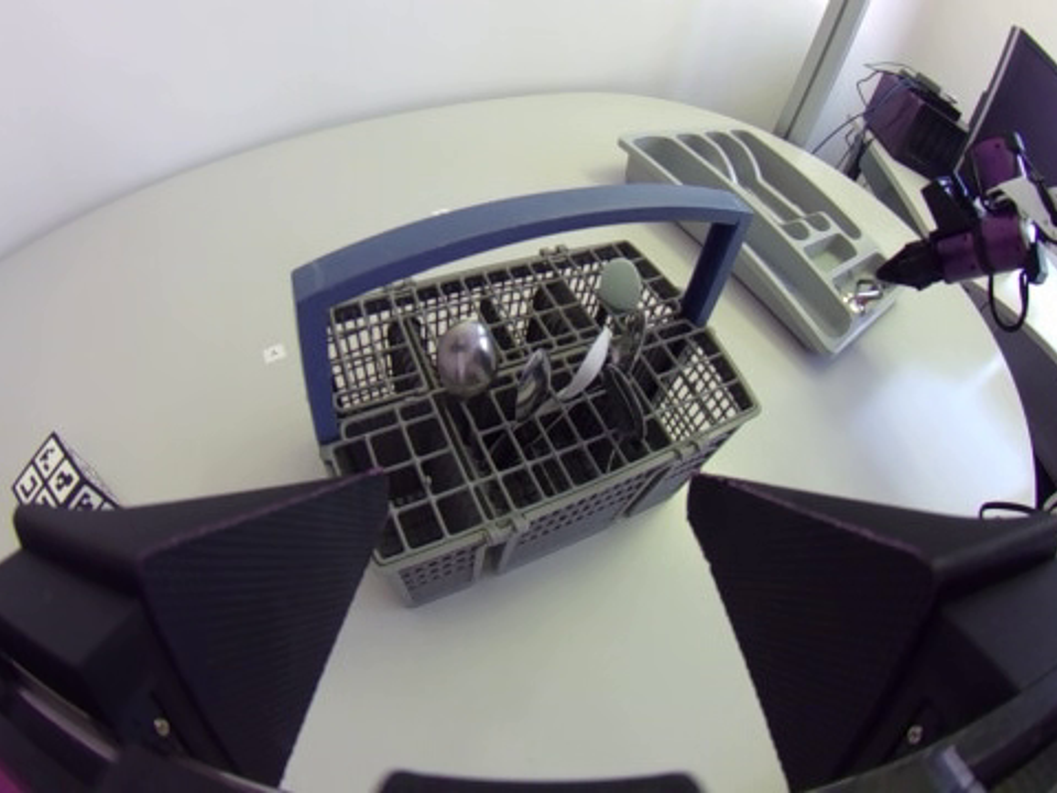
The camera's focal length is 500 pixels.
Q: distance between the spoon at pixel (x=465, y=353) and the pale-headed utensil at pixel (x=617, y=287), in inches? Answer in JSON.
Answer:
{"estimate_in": 4.2}
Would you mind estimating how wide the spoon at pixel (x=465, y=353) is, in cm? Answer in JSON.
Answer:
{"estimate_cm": 2.7}
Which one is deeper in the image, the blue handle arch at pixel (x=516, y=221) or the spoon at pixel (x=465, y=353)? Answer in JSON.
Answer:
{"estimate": "spoon"}
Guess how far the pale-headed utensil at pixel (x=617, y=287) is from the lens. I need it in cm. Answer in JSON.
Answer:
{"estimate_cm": 28.0}
